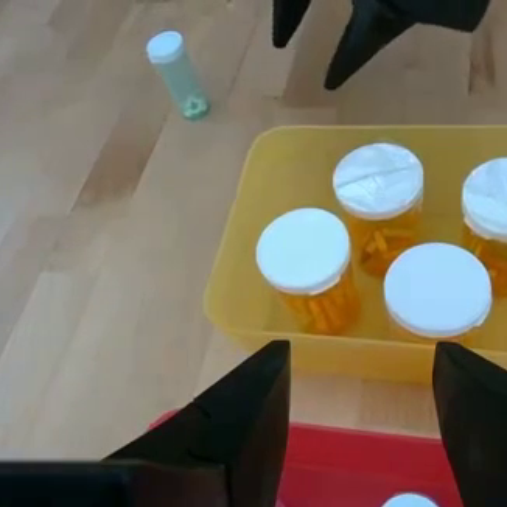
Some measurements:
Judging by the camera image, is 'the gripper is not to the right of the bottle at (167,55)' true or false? False.
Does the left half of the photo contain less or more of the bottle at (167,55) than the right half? More.
